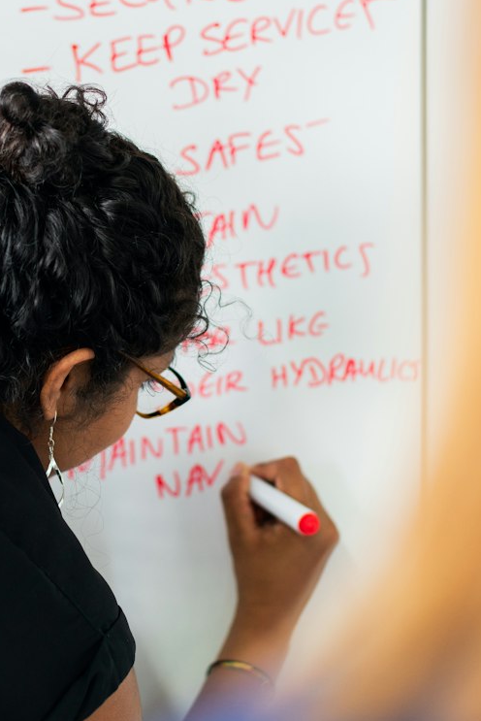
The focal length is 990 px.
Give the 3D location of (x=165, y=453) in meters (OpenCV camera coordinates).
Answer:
(-0.07, 0.09, 0.94)

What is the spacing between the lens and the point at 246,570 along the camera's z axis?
3.17ft

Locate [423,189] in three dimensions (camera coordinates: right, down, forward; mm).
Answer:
(173, -163, 952)

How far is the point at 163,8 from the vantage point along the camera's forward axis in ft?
2.85

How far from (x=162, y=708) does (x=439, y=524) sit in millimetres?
786

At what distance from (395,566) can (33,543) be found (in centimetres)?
37

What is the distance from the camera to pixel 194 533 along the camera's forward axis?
967mm

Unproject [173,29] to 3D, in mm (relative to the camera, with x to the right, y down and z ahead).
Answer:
(-60, -298, 874)

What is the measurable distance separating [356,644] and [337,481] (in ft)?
2.30

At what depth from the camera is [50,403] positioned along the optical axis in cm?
71

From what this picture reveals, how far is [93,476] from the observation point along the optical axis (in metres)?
0.93

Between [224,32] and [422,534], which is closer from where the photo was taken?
[422,534]

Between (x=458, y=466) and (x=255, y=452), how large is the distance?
26.9 inches

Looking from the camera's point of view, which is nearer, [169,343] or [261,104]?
[169,343]

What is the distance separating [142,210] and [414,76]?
0.37m

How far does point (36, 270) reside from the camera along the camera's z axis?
2.14 ft

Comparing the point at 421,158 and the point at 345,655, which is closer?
the point at 345,655

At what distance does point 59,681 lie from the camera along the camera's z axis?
647 millimetres

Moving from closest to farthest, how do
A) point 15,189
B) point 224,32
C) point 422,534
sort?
point 422,534, point 15,189, point 224,32

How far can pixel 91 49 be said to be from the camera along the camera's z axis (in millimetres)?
865

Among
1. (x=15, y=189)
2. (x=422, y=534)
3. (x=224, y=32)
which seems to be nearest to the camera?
(x=422, y=534)

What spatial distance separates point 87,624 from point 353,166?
0.50 m

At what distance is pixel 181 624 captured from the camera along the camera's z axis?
988mm
